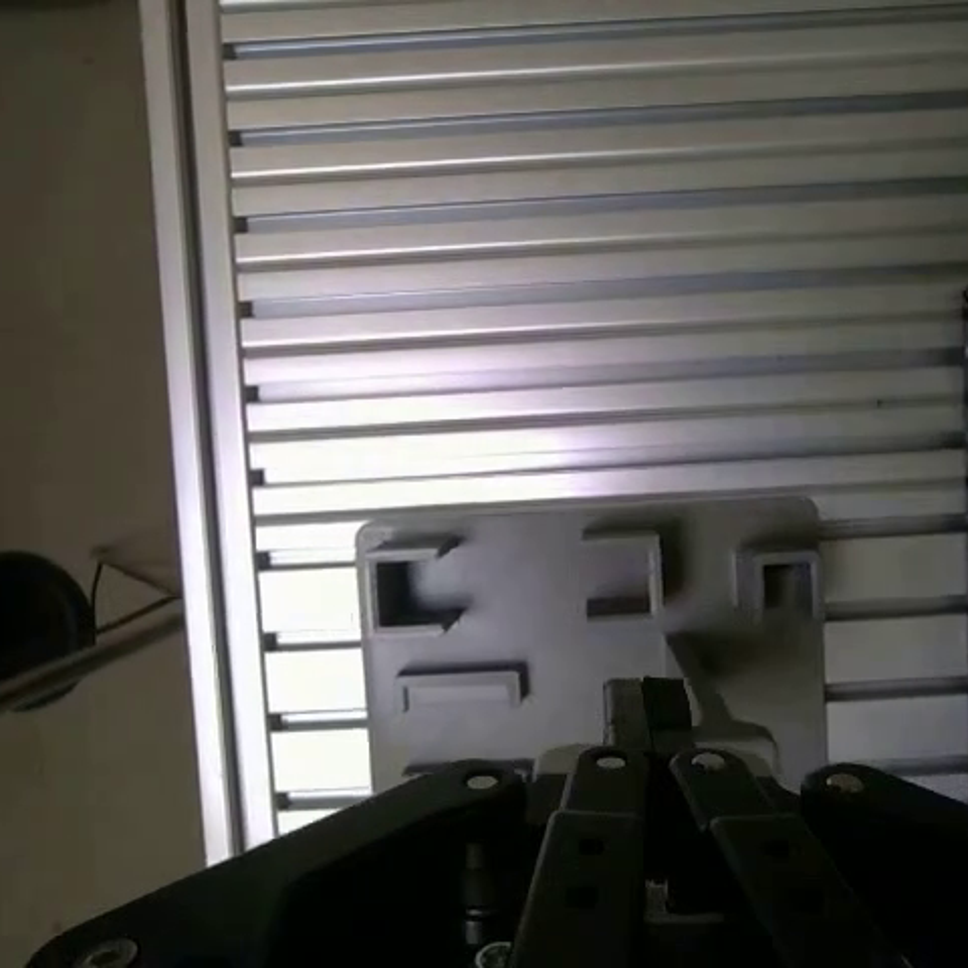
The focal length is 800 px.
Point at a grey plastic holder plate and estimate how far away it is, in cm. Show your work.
Pixel: (505, 616)
Endpoints: (364, 654), (822, 638)
Apparent size = √((822 - 364)² + (654 - 638)²) = 458 px
Physical size ≈ 21.6 cm
Depth = focal length · physical size / apparent size = 800 · 21.6 / 458 = 37.7 cm
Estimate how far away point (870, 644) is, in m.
0.38
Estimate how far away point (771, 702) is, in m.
0.38
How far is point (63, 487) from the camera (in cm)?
117.3
